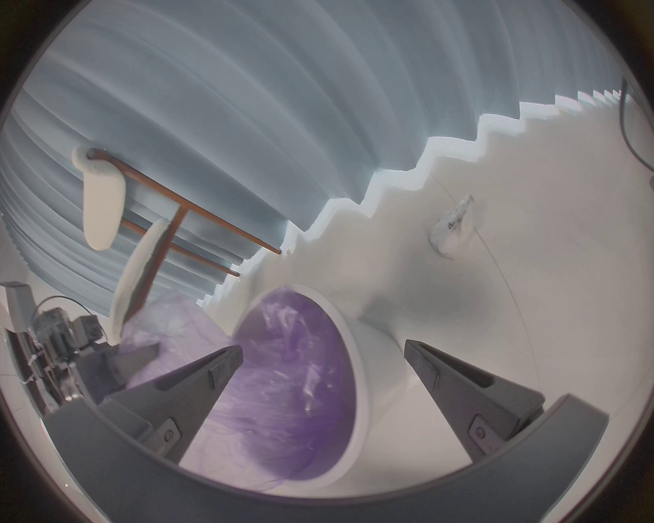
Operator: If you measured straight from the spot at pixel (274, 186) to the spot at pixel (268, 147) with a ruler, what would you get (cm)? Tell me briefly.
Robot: Estimated: 10.9 centimeters.
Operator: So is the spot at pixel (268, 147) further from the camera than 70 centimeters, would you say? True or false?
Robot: false
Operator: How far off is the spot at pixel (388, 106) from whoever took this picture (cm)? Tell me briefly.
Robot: The depth is 28.4 centimeters.
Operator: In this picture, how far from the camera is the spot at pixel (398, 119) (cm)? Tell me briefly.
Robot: About 30.9 centimeters.
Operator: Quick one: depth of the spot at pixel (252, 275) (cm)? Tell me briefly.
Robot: The depth is 77.0 centimeters.
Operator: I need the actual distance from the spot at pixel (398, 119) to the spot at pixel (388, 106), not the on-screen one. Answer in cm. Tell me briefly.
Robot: Roughly 3.9 centimeters.
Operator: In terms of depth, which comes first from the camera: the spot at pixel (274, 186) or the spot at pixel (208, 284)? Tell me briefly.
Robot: The spot at pixel (274, 186), by the look of it.
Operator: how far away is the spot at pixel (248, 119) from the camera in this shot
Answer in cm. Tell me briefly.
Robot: I'd say 35.2 centimeters.
